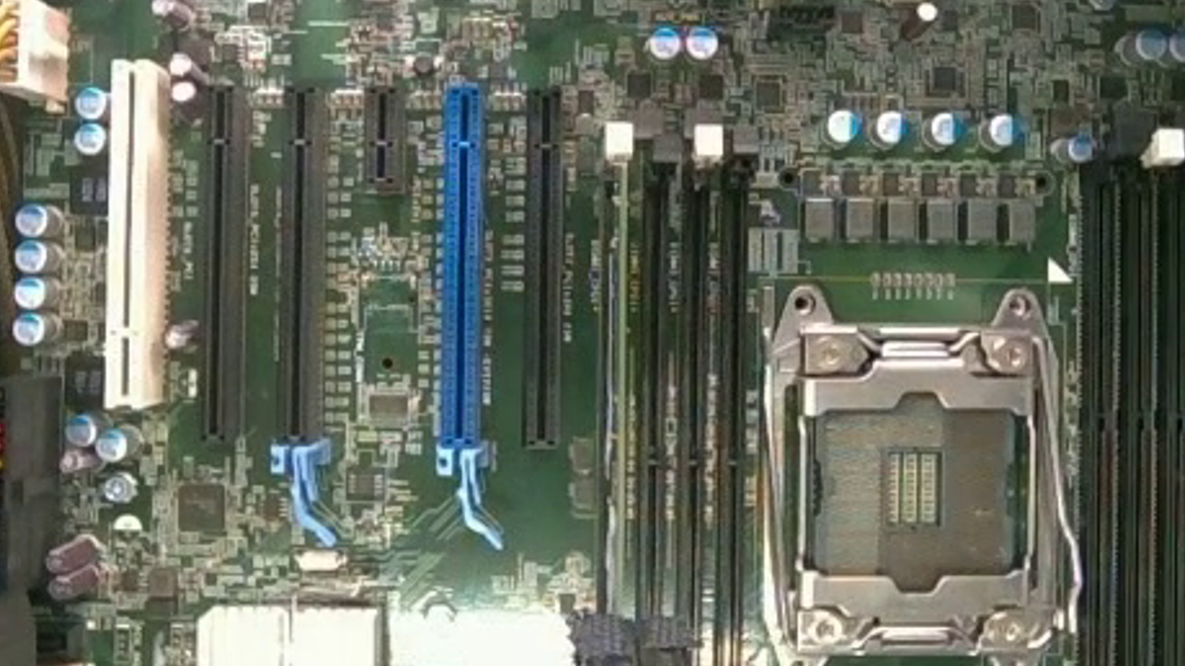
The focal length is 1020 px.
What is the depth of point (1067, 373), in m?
0.27
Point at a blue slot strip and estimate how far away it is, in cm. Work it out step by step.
Location: (460, 453)
Endpoints: (450, 86), (471, 527)
Size in the image = sqrt((471 - 450)**2 + (527 - 86)**2) = 441 px
Physical size ~ 11.0 cm
Depth = focal length * physical size / size in the image = 1020 * 11.0 / 441 = 25.4 cm
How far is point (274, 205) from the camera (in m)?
0.27
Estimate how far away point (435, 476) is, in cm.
26.4
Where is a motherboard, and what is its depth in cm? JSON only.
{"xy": [775, 298], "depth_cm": 26.5}
